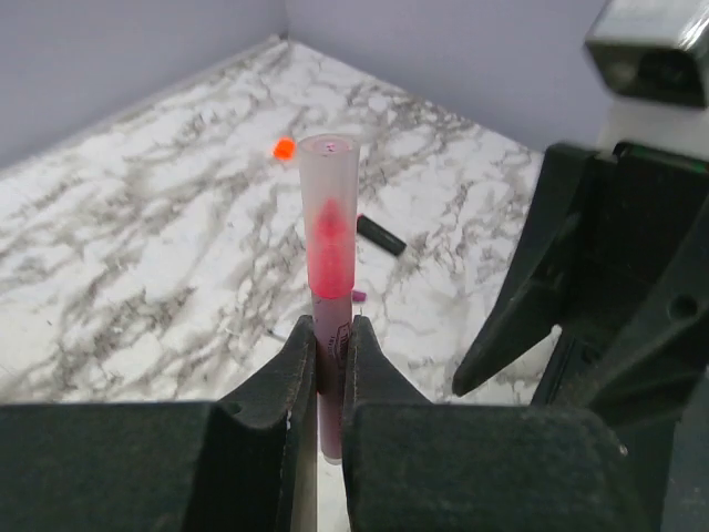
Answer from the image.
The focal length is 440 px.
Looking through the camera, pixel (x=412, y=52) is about 0.81 m away.
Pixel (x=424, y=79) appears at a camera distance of 0.83 m.
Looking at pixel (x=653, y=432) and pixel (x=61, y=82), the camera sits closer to pixel (x=653, y=432).
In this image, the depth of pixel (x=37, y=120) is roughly 0.60 m.
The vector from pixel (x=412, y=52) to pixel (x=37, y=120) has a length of 0.62 m.
